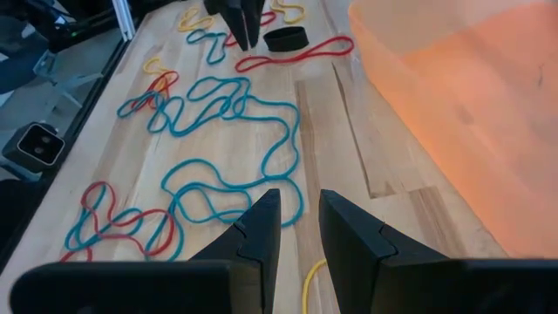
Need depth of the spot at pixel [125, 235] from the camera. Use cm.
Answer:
About 25.6 centimeters
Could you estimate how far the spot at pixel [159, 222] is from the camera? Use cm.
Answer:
About 25.0 centimeters
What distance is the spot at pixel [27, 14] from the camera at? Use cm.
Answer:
About 65.3 centimeters
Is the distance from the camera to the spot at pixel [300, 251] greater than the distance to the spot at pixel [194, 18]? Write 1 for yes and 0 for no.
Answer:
0
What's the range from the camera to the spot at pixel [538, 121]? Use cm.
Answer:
About 19.0 centimeters
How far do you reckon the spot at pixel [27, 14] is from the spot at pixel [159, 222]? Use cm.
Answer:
About 73.1 centimeters
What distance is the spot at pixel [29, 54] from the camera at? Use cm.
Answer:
About 211.8 centimeters
